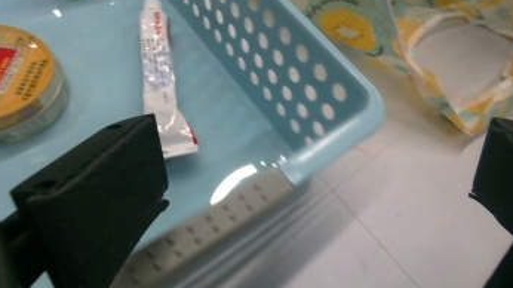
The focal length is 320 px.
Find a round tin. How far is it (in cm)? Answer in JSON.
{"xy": [14, 76], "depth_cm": 17.2}
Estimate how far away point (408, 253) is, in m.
0.205
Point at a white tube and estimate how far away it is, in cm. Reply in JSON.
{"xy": [162, 76], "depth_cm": 20.1}
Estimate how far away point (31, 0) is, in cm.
22.9
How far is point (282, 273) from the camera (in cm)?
18.0
